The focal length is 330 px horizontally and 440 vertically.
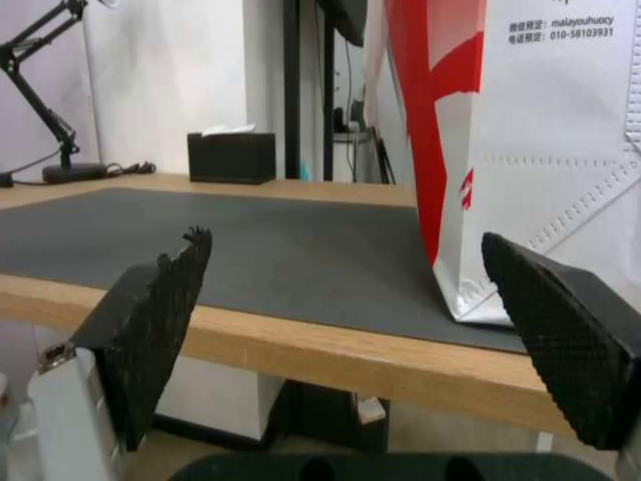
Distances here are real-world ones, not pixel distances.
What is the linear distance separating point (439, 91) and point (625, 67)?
115mm

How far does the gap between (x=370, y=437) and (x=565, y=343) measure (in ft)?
3.844

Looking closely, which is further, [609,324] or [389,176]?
[389,176]

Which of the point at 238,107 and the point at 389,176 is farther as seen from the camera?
the point at 389,176

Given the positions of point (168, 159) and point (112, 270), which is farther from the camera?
point (168, 159)

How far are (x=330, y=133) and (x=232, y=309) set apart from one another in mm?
1363

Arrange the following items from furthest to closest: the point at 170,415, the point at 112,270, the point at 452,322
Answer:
the point at 170,415 > the point at 112,270 > the point at 452,322

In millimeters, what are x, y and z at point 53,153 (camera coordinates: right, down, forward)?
(-904, -218, 1071)

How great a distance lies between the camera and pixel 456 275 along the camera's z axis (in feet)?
0.878

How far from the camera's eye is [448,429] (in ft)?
4.115

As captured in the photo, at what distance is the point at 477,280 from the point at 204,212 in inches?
17.90

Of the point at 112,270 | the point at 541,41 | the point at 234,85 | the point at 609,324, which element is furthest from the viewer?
the point at 234,85

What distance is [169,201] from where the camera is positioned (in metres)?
0.654

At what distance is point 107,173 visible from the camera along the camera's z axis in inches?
36.13

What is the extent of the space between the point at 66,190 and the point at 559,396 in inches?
37.68

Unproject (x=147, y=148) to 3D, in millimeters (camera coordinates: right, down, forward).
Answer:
(-562, -219, 1029)

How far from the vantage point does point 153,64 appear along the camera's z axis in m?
0.975

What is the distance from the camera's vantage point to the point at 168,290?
0.094 m

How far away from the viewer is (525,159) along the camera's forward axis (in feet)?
0.781

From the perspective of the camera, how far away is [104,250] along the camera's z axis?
41.6 centimetres

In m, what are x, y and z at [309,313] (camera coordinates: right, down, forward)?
(-0.012, 0.049, 0.289)

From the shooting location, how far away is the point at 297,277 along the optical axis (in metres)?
0.351

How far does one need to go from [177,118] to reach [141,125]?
0.444 feet
